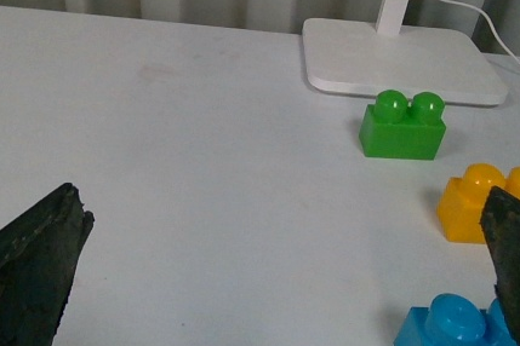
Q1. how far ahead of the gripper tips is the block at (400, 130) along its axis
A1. 0.288 meters

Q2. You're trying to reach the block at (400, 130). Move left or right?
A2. right

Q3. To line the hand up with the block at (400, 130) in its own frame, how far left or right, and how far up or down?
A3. right by 0.141 meters; down by 0.164 meters

